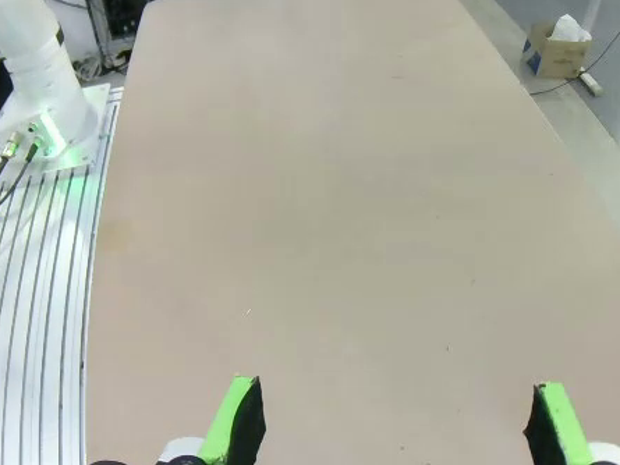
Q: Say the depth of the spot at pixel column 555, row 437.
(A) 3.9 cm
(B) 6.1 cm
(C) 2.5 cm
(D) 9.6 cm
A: D
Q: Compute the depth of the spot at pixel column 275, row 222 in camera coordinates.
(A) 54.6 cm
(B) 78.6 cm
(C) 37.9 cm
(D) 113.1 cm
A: A
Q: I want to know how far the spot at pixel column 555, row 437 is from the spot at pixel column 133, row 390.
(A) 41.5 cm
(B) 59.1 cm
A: A
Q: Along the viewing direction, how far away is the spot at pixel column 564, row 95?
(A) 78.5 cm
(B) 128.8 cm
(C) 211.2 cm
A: C
